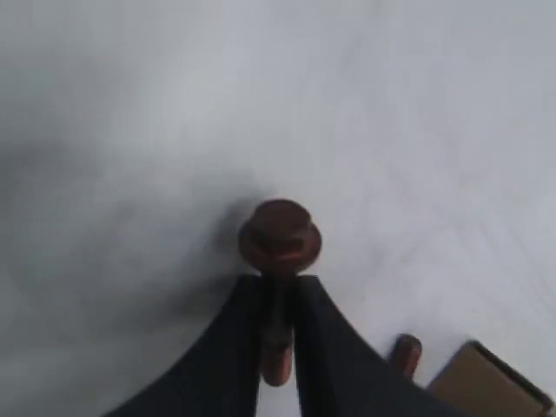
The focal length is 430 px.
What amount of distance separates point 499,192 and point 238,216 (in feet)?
0.39

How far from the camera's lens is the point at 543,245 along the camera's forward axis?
0.22 metres

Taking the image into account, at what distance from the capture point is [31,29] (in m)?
0.08

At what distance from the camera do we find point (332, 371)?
0.238 feet

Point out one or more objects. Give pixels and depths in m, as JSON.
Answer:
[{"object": "copper bolt", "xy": [280, 237], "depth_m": 0.095}]

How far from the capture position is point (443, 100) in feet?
0.45

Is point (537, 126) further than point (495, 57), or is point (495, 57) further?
point (537, 126)

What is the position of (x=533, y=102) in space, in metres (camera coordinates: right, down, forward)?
(0.096, -0.032, 0.161)

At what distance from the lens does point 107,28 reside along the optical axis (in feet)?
0.28

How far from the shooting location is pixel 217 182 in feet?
0.37

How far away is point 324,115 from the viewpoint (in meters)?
0.12

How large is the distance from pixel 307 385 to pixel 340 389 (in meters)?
0.03

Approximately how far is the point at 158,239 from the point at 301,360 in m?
0.05

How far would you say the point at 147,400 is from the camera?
6.3 cm

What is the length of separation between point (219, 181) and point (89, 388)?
72mm

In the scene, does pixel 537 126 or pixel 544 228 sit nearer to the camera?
pixel 537 126

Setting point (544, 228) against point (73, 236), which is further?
point (544, 228)

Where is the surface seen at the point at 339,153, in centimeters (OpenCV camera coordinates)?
(1.8, -1.1, 12.8)
